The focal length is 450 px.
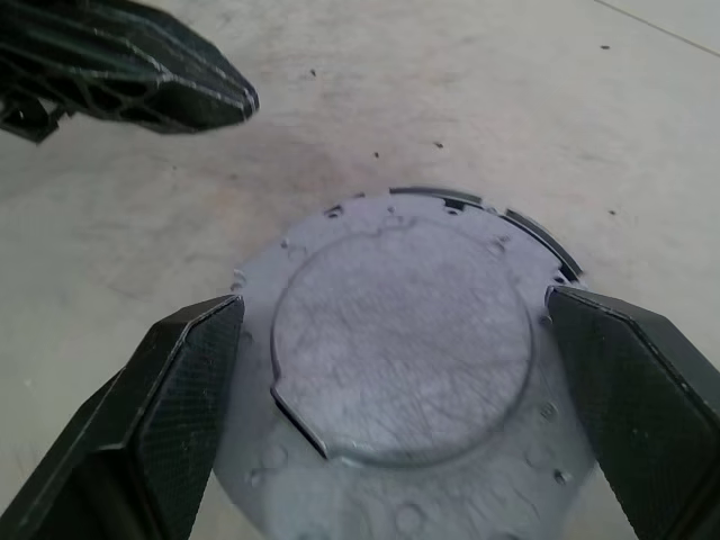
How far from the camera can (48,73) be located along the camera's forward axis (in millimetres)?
93

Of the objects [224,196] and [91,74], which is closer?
[91,74]

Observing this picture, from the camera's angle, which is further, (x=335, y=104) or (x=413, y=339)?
(x=335, y=104)

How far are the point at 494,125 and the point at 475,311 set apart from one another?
0.110m

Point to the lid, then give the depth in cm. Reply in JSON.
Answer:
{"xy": [404, 349], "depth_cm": 9.2}

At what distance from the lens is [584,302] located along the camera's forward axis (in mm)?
83

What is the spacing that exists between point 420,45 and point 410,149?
75 millimetres

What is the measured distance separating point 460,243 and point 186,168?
0.126 meters

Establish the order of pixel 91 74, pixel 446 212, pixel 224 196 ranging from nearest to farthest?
pixel 91 74 → pixel 446 212 → pixel 224 196

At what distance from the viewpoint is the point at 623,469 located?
69 mm

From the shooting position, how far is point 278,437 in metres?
0.085

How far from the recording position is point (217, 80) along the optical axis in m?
0.104

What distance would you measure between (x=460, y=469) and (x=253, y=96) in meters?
0.096

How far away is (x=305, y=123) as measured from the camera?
19.1 centimetres

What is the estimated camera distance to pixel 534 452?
81 millimetres

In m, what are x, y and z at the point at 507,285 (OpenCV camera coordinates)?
(0.036, 0.004, 0.103)

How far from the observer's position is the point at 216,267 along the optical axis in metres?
0.153

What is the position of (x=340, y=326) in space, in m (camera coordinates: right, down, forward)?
(-0.003, 0.012, 0.097)
